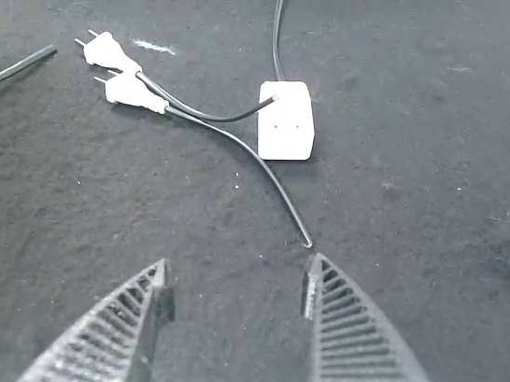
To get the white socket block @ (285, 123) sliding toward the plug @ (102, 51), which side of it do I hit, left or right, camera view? right
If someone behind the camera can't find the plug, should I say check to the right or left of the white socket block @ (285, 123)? left
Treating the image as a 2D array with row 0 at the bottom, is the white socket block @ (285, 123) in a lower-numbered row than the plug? yes
